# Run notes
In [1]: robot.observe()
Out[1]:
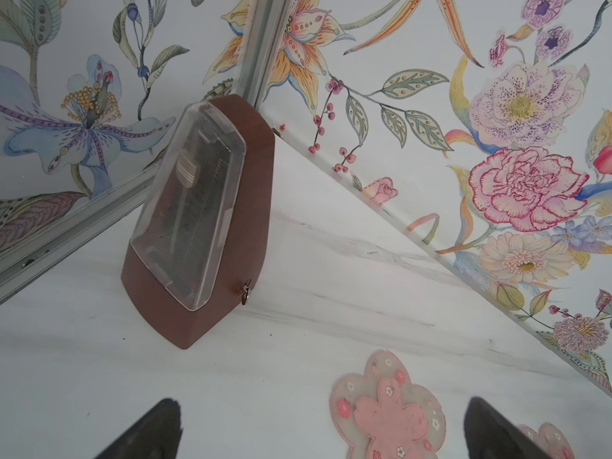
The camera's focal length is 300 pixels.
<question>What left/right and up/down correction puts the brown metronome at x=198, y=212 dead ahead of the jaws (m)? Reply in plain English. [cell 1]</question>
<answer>0.077 m to the left and 0.023 m up to line up with the brown metronome at x=198, y=212.</answer>
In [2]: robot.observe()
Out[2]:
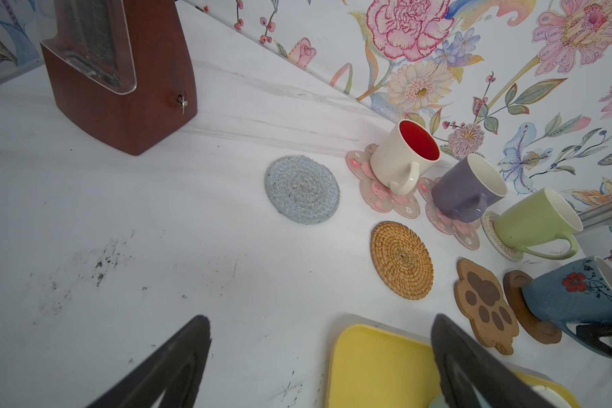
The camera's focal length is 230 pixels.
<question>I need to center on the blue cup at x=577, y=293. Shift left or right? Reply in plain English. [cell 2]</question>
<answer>The answer is right.</answer>
